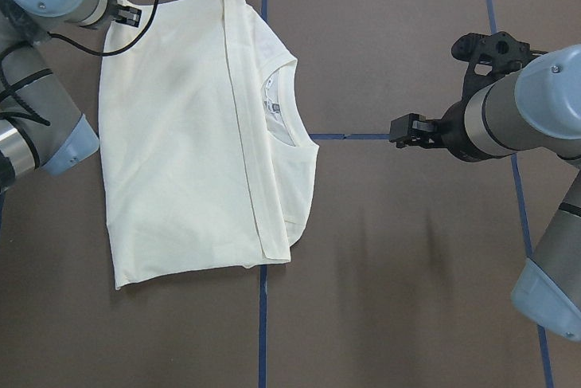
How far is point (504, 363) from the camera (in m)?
0.778
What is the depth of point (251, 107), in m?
0.901
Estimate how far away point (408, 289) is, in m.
0.815
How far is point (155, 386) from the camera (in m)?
0.763
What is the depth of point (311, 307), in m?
0.801
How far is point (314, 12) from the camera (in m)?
0.985
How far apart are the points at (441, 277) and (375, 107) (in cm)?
29.9
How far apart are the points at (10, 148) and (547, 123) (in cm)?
53.9
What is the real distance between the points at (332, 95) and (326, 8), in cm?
17.3
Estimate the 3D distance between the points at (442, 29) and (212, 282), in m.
0.595
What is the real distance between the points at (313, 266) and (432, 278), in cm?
17.7
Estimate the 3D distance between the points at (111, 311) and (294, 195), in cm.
31.6
